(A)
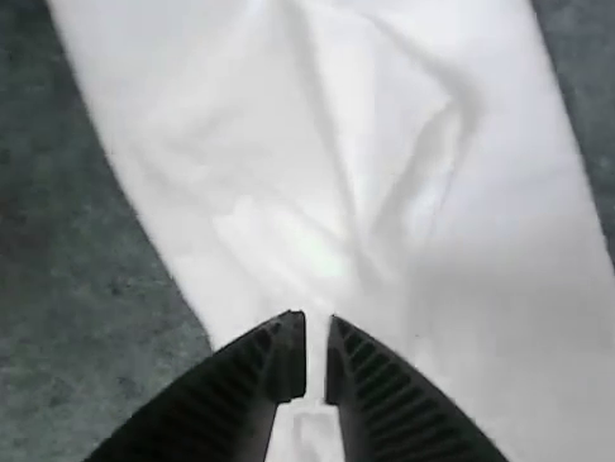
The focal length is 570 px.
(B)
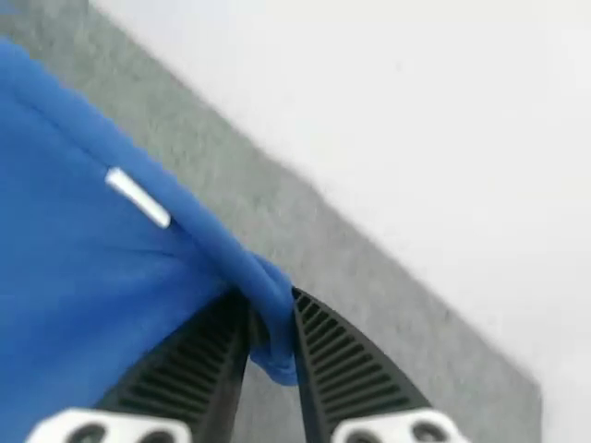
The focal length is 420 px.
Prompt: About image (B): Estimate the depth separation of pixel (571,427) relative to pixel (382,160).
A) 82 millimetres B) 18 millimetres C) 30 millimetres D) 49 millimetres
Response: A) 82 millimetres

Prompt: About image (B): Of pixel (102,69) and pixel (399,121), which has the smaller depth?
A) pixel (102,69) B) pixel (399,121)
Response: A) pixel (102,69)

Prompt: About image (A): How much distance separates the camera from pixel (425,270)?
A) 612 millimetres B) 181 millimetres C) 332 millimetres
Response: B) 181 millimetres

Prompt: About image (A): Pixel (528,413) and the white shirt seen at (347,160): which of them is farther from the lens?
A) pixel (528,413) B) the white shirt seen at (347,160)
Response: A) pixel (528,413)

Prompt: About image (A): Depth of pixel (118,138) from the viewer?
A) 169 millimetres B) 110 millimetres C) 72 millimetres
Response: A) 169 millimetres

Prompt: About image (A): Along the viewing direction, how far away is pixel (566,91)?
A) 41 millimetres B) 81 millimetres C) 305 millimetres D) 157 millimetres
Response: D) 157 millimetres

